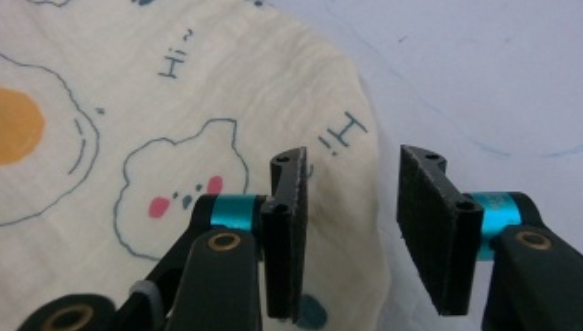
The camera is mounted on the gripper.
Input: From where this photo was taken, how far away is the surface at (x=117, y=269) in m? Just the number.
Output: 0.106
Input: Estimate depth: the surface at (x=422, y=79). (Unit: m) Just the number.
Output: 0.139
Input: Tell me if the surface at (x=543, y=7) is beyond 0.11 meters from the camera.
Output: yes
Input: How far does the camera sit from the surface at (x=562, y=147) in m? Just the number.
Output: 0.119
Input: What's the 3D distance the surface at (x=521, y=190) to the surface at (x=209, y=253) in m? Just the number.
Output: 0.101
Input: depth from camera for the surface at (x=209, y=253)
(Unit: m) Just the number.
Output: 0.065
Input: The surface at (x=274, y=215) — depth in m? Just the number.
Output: 0.070
